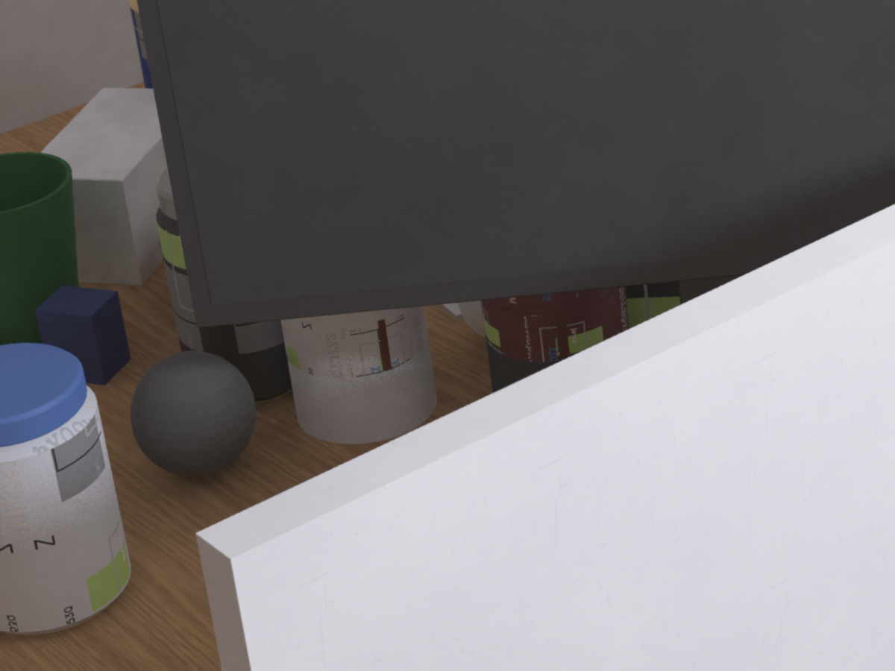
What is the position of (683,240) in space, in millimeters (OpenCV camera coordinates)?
(108, -44, 1210)

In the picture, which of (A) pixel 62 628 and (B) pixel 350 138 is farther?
(A) pixel 62 628

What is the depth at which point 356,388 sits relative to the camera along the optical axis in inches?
54.04

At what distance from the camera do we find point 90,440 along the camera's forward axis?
1239 millimetres

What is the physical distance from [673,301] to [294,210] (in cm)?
28.4

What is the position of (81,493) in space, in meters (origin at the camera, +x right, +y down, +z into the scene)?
(-0.172, 0.075, 1.239)

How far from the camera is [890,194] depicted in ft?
3.931

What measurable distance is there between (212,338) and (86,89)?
2.891 m

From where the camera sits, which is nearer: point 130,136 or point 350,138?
point 350,138

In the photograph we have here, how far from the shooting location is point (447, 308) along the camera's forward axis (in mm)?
1503

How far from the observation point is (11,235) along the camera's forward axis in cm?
147.1

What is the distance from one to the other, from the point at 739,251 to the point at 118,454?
381 mm

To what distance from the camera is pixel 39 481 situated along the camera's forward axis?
4.008 feet

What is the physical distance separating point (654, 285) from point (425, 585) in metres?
0.604

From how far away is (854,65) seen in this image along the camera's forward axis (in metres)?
1.168

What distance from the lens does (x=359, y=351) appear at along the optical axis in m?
1.362

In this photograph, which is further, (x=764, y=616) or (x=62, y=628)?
(x=62, y=628)

